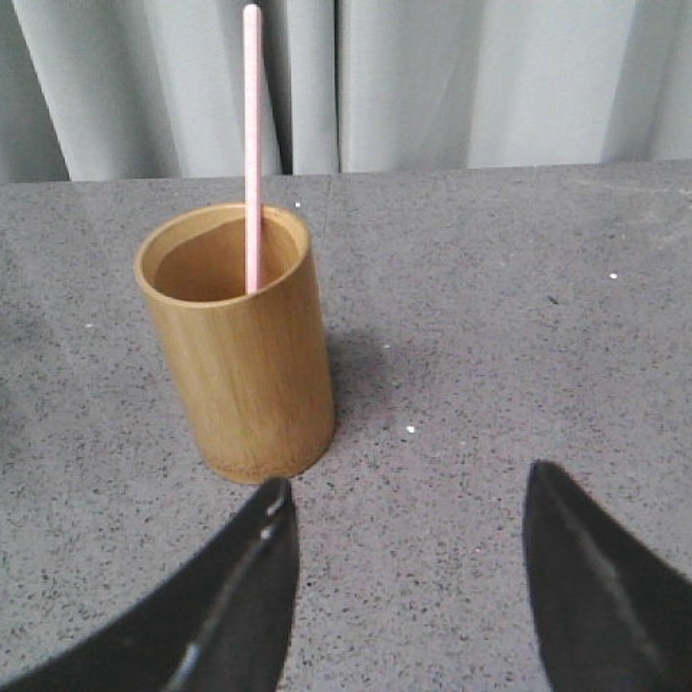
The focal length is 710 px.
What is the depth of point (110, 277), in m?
0.53
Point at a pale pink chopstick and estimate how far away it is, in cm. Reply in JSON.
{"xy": [254, 152], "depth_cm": 35.0}
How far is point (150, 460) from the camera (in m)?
0.40
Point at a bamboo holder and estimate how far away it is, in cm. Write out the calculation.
Position in the image: (247, 361)
Endpoints: (166, 355), (322, 330)
Size in pixels = √((322 - 166)² + (355 - 330)²) = 158 px
Physical size ≈ 7.4 cm
Distance from the camera = focal length × physical size / size in pixels = 710 × 7.4 / 158 = 33.3 cm
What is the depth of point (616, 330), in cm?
47.4
